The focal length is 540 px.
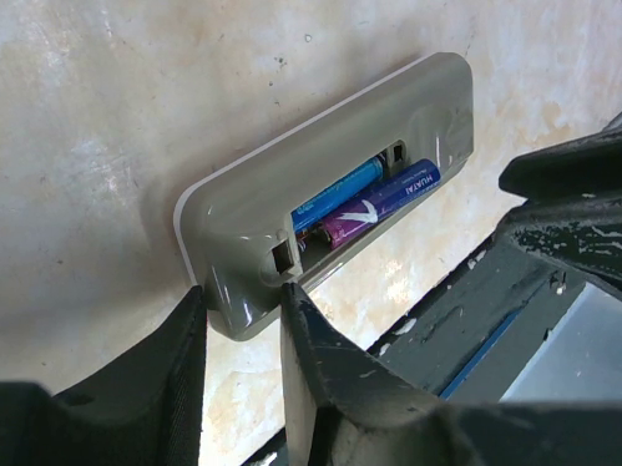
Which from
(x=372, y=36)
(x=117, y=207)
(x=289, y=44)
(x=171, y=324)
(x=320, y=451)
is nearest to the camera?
(x=320, y=451)

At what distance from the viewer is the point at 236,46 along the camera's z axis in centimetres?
14.6

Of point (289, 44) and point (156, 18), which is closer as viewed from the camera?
point (156, 18)

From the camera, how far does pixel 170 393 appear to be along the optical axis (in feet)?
0.247

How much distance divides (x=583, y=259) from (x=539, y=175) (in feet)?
0.086

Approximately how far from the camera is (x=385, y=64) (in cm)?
19.7

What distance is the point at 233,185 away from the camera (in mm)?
140

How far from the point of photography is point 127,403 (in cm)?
7.0

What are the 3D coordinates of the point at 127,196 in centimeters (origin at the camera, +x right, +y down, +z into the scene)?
(-4.7, -0.9, 13.2)

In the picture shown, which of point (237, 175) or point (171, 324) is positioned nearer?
point (171, 324)

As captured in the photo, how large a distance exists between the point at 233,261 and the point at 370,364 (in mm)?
57

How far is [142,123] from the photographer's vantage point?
0.131 meters

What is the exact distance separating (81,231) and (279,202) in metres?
0.052

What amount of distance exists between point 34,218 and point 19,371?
3.8cm

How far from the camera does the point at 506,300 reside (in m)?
0.332

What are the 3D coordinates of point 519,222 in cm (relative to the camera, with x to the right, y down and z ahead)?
(5.5, -0.3, 15.2)

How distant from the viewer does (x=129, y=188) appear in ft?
0.434

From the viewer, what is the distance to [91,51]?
11.6 cm

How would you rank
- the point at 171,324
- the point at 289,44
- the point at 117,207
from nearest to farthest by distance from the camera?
the point at 171,324 → the point at 117,207 → the point at 289,44

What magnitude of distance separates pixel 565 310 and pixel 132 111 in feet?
1.216

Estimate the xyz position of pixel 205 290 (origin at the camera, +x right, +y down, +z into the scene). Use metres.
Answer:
(-0.029, 0.016, 0.144)

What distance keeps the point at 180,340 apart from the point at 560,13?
0.934 feet

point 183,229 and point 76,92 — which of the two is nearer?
point 76,92
